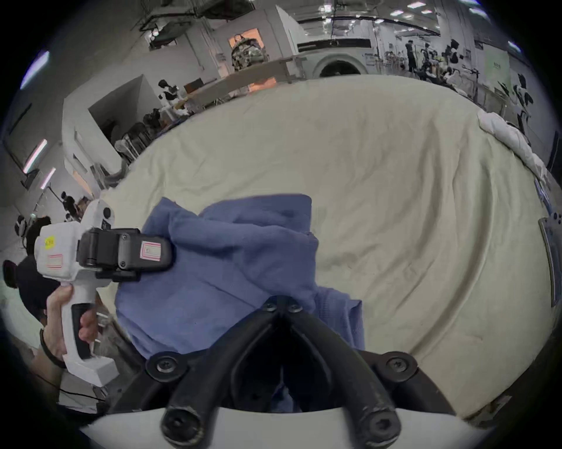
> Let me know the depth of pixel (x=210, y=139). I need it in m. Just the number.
0.372
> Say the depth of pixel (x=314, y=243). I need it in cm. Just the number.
12.7
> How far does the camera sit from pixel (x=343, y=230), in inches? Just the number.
5.5
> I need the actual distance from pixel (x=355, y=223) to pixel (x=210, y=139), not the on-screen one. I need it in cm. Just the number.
40.9
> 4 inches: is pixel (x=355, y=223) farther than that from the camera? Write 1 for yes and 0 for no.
1
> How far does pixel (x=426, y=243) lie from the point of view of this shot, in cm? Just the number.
10.5
